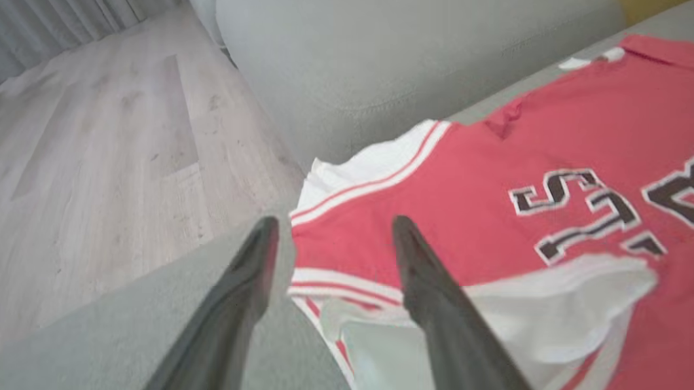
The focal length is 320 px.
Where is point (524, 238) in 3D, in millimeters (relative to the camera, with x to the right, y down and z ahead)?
(101, 25, 186)

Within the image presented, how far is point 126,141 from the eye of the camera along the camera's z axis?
120.4 cm

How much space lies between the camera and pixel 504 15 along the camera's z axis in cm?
48.2

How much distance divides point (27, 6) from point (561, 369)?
3.69 meters

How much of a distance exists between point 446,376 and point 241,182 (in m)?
0.88

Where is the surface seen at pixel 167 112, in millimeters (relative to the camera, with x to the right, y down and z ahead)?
(-745, -342, 1295)

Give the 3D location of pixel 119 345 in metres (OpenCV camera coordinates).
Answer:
(-0.158, 0.105, 0.209)

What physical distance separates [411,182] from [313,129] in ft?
0.88

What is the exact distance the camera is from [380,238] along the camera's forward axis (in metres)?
0.22

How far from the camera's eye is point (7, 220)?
0.99m

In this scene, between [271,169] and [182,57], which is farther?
[182,57]

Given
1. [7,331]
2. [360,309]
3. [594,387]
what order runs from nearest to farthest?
[594,387], [360,309], [7,331]

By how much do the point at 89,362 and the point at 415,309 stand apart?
244mm

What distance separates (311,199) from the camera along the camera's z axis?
260 mm

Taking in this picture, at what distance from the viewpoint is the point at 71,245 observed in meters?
0.84

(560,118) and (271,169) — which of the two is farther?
(271,169)

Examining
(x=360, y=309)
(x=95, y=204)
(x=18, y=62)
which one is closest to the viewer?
(x=360, y=309)

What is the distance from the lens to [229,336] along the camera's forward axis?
0.07 meters

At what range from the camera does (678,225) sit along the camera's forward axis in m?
0.17

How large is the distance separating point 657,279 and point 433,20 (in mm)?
465

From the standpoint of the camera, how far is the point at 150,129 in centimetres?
122.6

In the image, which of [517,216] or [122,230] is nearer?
[517,216]

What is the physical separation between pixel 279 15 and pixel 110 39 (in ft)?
8.74
